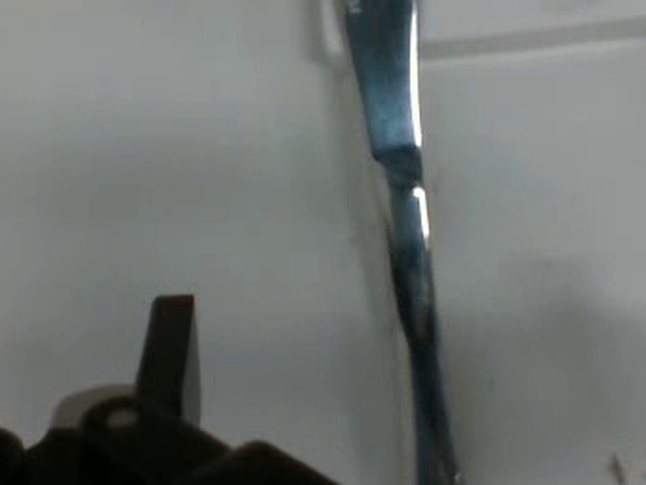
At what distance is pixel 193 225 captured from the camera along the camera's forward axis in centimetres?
27.1

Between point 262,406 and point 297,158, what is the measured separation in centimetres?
5.9

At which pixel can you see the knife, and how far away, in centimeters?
(385, 101), 25.3 centimeters

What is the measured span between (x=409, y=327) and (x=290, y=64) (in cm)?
6.9

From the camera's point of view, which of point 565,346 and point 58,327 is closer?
point 565,346

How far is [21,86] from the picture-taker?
0.284m

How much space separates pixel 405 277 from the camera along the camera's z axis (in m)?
0.256

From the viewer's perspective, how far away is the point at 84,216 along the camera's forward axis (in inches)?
10.95

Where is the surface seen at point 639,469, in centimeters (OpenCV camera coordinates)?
(6.8, 4.9, 25.0)

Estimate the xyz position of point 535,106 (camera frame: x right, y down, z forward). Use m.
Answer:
(0.048, -0.031, 0.255)

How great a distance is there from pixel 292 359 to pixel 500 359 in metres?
0.048

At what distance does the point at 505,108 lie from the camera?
25.6 centimetres

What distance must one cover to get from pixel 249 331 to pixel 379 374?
0.032 metres

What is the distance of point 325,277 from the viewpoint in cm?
26.4

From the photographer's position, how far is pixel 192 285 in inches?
10.67

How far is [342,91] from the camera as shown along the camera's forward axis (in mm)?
264
